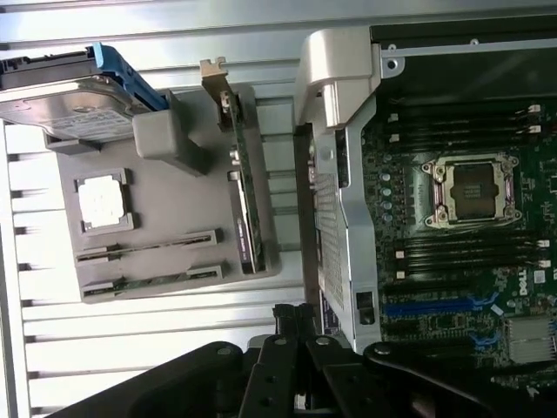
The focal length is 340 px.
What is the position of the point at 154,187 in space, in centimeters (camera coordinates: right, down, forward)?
(-12.9, -2.7, 35.8)

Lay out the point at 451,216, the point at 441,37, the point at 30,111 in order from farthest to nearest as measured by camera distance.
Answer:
1. the point at 451,216
2. the point at 30,111
3. the point at 441,37

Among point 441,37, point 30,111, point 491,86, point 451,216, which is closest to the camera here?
point 441,37

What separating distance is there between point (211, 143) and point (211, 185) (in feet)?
0.143

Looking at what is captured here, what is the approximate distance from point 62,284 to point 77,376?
0.102m

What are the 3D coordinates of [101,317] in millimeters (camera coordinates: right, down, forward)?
(-192, 113, 370)

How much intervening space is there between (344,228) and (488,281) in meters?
0.244

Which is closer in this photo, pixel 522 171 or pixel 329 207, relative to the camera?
pixel 329 207

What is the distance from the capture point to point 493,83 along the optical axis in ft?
0.993

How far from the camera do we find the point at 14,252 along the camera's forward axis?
1.209ft

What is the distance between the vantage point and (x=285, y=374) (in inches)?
3.39

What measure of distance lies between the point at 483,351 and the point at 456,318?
0.046 metres

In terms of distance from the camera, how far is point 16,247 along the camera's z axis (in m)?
0.369

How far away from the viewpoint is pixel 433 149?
0.356 metres

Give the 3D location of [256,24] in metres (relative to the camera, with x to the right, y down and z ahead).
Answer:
(-0.023, -0.203, 0.367)

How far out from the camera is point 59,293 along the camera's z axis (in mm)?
370

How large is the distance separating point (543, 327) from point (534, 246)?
8.6cm

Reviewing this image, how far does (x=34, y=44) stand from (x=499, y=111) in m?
0.501

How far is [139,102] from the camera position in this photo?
27.1cm

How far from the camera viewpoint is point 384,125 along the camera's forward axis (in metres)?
0.349

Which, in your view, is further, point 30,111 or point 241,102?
point 241,102

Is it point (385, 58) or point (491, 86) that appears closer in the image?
point (385, 58)

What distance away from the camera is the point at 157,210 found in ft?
1.176
